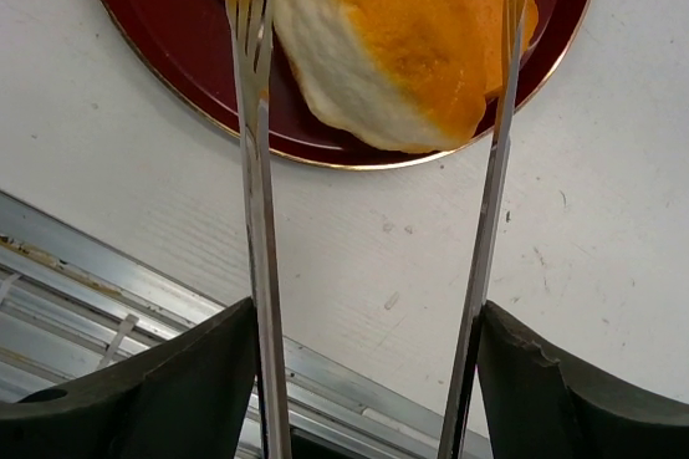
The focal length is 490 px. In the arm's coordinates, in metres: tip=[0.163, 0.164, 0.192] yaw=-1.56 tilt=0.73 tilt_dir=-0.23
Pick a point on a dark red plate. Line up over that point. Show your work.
Dark red plate: at (159, 0)
Where the gripper would land: (322, 234)
Offset right in the image ≈ -0.090 m
Offset up in the image ≈ 0.136 m
Image right, in the arm's axes = (cos(yaw), sin(yaw)) = (cos(-1.56), sin(-1.56)) = (0.011, -1.000)
Image up, in the arm's axes = (-sin(yaw), cos(yaw)) = (1.000, 0.011)
Move = offset right * image right + offset up * image up = -0.090 * (0.011, -1.000) + 0.136 * (1.000, 0.011) = (0.135, 0.091) m
Target = tip + move = (0.163, 0.164) + (0.135, 0.091) = (0.298, 0.255) m
Length of the move = sqrt(0.135^2 + 0.091^2) = 0.163 m
Already lined up (within 0.02 m)? 0.163 >= 0.02, so no
